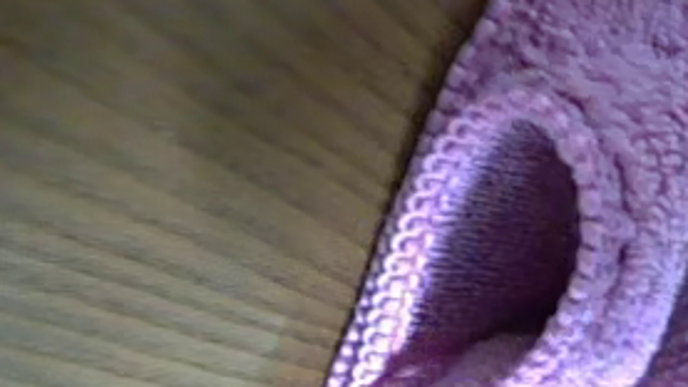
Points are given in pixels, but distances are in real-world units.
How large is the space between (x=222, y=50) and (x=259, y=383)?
0.158 ft

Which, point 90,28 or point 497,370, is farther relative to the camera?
point 497,370

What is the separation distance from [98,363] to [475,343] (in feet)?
0.159

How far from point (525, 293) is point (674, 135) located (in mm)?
28

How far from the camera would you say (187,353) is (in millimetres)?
98

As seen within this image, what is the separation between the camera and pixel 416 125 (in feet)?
0.331

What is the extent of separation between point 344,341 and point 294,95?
4.0cm

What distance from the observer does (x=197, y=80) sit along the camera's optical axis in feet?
0.264

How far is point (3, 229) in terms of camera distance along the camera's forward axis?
7.6 cm

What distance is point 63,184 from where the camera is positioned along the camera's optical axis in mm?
77

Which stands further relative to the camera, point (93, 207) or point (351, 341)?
point (351, 341)

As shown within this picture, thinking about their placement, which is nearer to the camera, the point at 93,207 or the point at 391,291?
the point at 93,207

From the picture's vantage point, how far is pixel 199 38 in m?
0.078

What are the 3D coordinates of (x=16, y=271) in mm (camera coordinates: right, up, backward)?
(-32, -8, -79)

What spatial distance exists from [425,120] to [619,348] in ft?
0.118

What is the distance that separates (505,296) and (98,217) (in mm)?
55

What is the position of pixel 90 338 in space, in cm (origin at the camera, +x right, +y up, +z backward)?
(-2.8, -1.6, -8.8)

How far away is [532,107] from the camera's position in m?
0.091

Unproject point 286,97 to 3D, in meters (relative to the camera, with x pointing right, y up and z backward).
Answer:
(-0.006, 0.010, -0.087)

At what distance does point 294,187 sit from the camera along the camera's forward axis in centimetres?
9.4

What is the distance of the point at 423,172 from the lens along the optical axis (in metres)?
0.096
